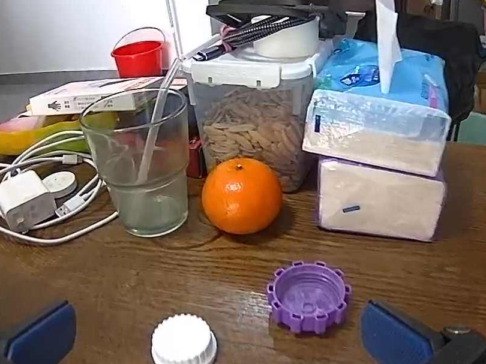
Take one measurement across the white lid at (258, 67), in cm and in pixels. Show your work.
Physical size ≈ 11.7 cm
Edge pixels: (186, 73), (324, 62)
Size in the image = √((324 - 186)² + (73 - 62)²) = 138 px
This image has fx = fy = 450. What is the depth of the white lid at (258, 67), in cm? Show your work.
Distance = focal length · physical size / size in the image = 450 · 11.7 / 138 = 38.2 cm
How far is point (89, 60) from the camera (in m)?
3.019
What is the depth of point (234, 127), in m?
0.403
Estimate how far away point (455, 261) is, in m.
0.322
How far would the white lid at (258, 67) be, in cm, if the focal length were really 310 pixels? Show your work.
Distance = focal length · physical size / size in the image = 310 · 11.7 / 138 = 26.3 cm
